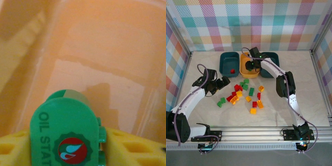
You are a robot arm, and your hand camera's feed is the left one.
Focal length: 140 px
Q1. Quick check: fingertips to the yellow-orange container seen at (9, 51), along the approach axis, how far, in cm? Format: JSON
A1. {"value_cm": 5.2}

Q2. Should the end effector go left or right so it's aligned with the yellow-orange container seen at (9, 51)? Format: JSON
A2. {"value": "left"}

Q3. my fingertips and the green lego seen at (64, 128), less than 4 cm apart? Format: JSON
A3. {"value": true}

